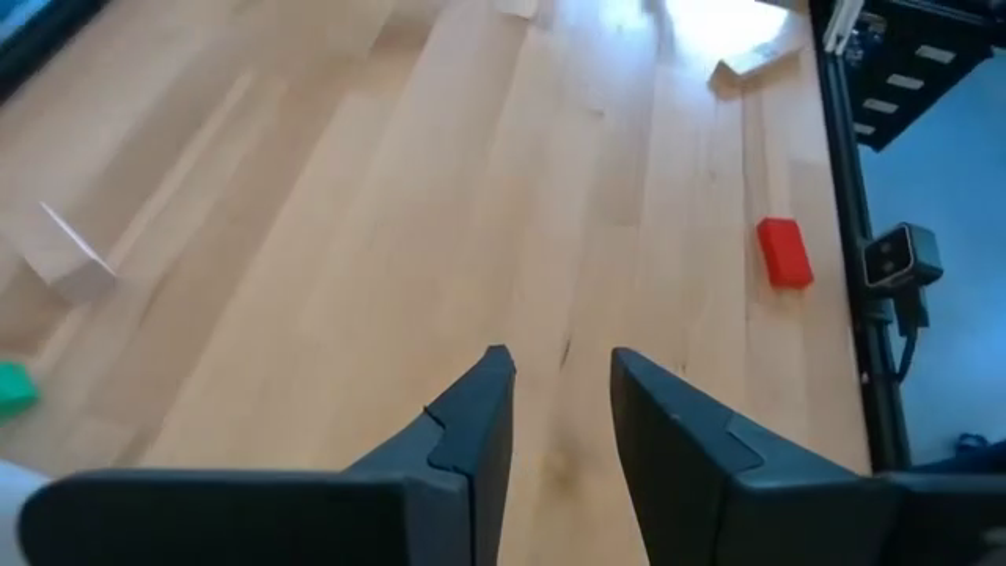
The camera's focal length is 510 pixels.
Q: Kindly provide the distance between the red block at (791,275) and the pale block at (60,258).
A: Approx. 53.1 centimeters
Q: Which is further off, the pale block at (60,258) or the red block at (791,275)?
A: The red block
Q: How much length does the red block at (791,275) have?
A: Approx. 6.5 centimeters
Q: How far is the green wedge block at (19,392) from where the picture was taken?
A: Approx. 29.5 centimeters
